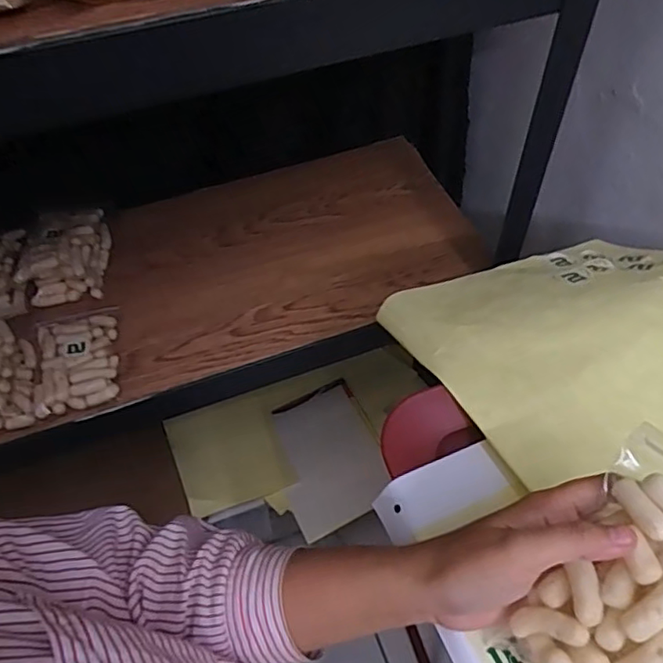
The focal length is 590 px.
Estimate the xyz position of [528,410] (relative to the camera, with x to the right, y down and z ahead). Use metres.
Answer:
(0.126, 0.050, 0.373)

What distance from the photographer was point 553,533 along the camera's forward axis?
10.17 inches

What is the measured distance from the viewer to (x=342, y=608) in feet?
0.993

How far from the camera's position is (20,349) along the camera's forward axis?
63.5 centimetres

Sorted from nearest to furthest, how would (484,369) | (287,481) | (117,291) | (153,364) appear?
(484,369), (153,364), (117,291), (287,481)

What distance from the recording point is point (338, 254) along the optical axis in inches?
29.04

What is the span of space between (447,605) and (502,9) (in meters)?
0.384

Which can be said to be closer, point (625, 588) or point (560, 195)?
point (625, 588)

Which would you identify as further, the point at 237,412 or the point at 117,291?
the point at 237,412

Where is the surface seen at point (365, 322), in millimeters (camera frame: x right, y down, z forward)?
(38, -10, 659)

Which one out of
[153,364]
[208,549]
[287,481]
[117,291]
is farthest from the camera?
[287,481]

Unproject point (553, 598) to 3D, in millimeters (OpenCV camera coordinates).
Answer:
(105, 126, 277)

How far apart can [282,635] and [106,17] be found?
0.364 metres

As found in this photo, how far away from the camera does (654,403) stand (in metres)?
0.378

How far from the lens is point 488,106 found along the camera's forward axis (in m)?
0.838

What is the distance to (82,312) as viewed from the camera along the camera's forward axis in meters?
0.676

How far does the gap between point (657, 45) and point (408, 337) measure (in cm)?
37.4

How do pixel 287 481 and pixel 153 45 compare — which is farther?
pixel 287 481

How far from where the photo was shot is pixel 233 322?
26.08 inches

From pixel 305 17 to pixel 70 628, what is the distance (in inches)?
14.16

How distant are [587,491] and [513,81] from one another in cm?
67.6

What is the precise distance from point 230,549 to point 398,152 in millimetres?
647

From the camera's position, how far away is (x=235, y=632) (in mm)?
331
